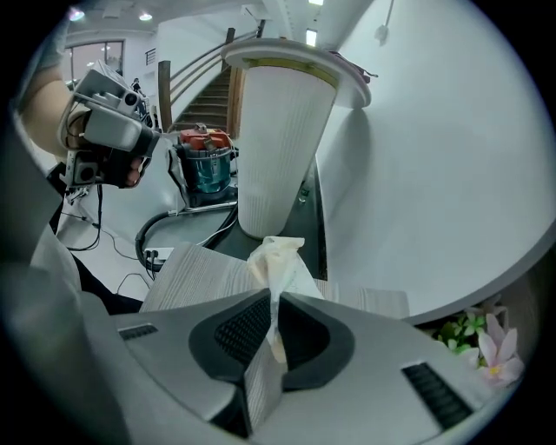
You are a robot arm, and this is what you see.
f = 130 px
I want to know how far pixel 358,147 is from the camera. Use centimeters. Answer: about 54.5 cm
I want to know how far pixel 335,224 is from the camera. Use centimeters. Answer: about 62.3 cm
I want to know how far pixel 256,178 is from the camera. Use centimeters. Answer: about 44.3 cm
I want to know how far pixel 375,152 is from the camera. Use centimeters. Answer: about 40.4 cm
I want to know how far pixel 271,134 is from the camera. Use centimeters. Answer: about 32.6 cm
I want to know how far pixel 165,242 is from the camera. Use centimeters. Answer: about 54.7 cm
